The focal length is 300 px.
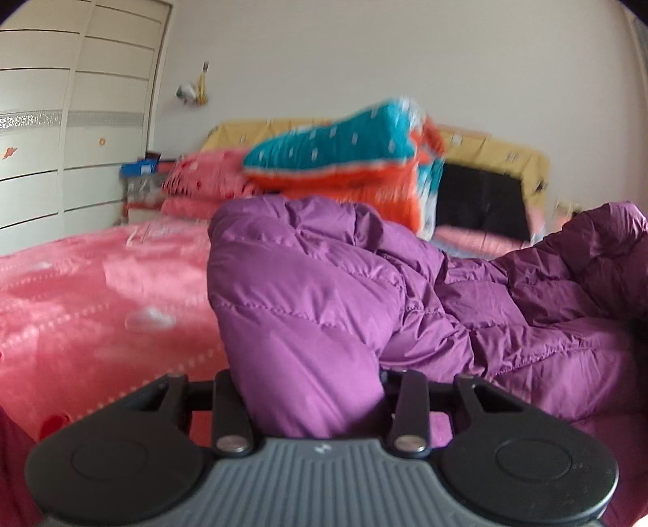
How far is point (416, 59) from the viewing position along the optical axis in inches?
44.24

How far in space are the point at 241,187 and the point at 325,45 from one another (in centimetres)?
100.9

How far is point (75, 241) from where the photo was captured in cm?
79.3

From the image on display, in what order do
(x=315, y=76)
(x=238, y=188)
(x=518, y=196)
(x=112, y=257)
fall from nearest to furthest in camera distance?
(x=112, y=257) → (x=518, y=196) → (x=238, y=188) → (x=315, y=76)

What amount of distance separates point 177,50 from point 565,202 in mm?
2708

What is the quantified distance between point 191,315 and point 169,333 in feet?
0.210

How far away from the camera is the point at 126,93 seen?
153.5 centimetres

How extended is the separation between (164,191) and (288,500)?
1.553 meters

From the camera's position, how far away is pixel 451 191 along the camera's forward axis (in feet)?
3.075

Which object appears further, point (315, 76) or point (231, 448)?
point (315, 76)

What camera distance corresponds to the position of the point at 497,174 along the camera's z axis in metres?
0.933

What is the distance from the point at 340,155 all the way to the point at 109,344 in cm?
75.1

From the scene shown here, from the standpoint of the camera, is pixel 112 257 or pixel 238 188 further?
pixel 238 188

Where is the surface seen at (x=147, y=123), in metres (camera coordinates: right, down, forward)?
(-1.351, -1.277, 1.820)

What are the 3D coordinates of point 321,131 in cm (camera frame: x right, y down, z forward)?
(0.0, -48.9, 86.5)

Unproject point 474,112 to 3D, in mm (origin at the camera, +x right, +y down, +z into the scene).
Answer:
(706, -813, 1107)

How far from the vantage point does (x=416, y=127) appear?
84.0cm

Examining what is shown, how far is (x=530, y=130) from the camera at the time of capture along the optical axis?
101.6 cm

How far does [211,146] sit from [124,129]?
84.5 cm

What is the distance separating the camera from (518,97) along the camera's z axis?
98.4cm

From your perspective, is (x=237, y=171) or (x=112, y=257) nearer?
(x=112, y=257)

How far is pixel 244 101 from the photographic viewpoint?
1540mm

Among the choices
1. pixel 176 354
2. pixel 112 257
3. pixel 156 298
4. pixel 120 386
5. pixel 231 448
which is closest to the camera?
pixel 231 448
